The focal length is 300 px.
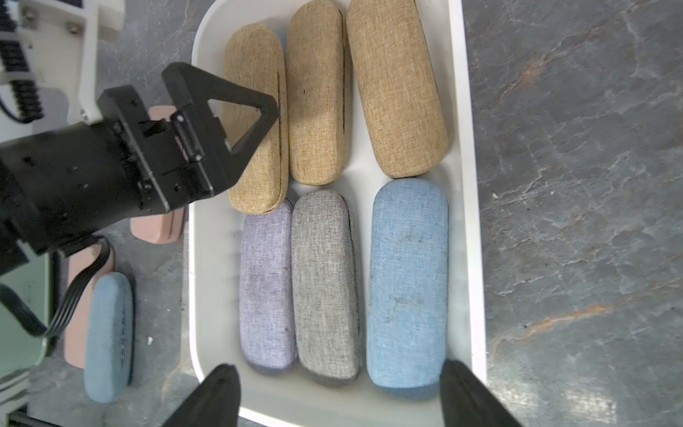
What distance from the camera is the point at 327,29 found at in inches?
10.48

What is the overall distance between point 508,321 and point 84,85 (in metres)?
0.316

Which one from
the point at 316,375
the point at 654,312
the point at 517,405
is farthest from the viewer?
the point at 316,375

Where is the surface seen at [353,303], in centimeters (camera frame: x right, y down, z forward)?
(1.0, 7.0, 25.6)

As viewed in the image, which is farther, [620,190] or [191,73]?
[620,190]

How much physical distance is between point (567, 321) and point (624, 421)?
6.3 centimetres

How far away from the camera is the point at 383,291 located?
235 millimetres

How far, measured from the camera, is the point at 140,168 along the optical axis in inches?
6.56

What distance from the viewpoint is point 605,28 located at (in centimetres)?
21.4

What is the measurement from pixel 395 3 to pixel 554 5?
0.391ft

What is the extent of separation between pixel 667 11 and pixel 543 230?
155 millimetres

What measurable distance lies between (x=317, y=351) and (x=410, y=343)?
81mm

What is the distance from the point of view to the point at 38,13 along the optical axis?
0.508ft

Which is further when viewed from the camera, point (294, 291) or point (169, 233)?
point (169, 233)

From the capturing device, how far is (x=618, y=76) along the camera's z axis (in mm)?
210

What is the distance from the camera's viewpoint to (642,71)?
20.4 cm

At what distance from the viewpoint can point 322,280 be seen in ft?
0.844

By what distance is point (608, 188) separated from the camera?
21.1cm

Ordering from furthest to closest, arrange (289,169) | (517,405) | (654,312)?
(289,169) > (517,405) > (654,312)

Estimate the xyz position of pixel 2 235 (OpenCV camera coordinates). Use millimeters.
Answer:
(-156, 9, 138)

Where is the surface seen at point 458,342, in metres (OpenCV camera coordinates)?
(0.090, 0.092, 0.237)

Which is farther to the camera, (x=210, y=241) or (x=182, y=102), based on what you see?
(x=210, y=241)

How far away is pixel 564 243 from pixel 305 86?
0.778 feet
